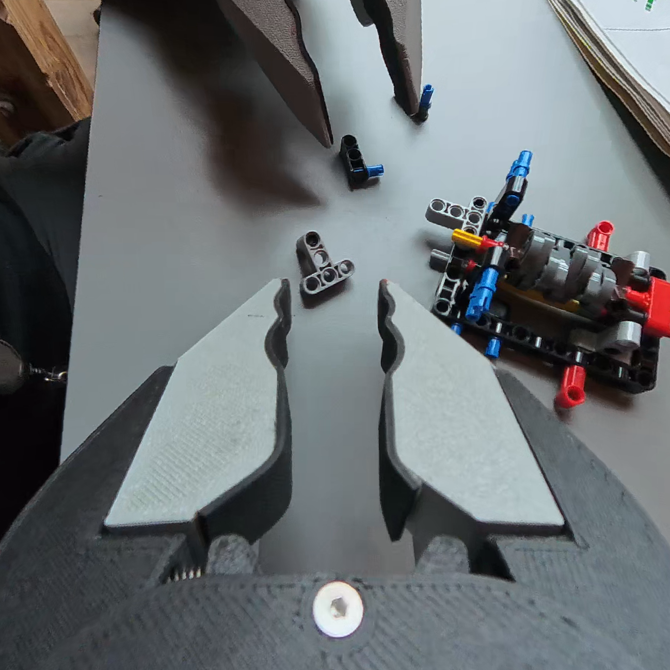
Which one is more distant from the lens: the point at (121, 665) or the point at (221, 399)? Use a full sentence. In this photo, of the point at (121, 665) and the point at (221, 399), the more distant one is the point at (221, 399).
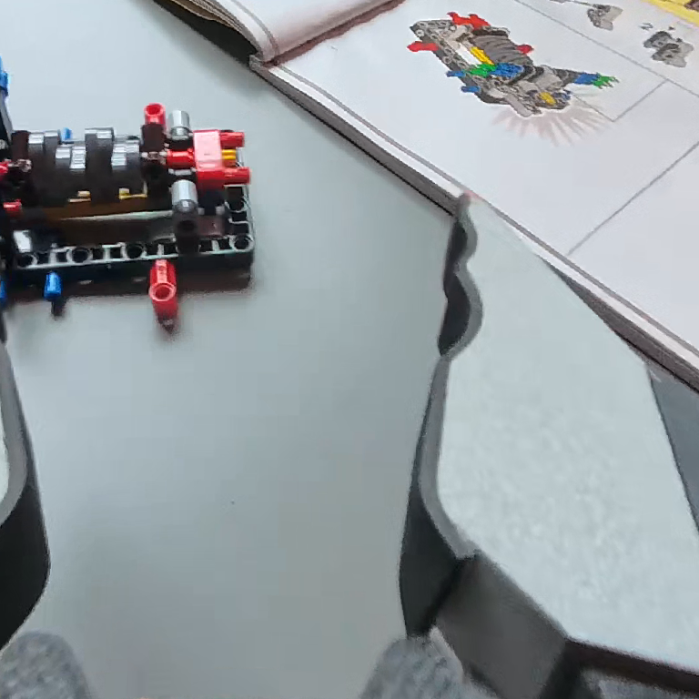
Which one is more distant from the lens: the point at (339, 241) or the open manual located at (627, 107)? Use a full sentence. In this photo, of the point at (339, 241) and the open manual located at (627, 107), the more distant one is the open manual located at (627, 107).
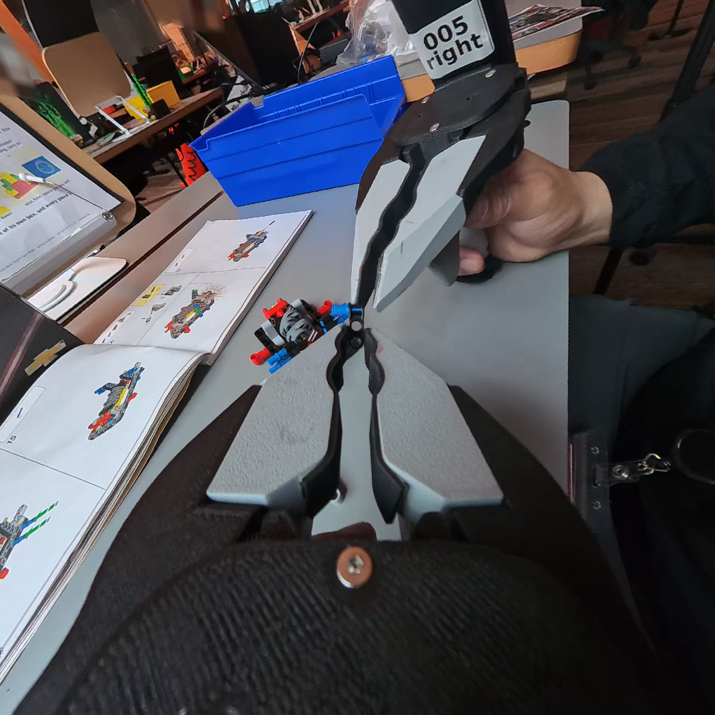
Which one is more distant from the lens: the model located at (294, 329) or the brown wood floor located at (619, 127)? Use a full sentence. In this photo, of the model located at (294, 329) and the brown wood floor located at (619, 127), the more distant one is the brown wood floor.
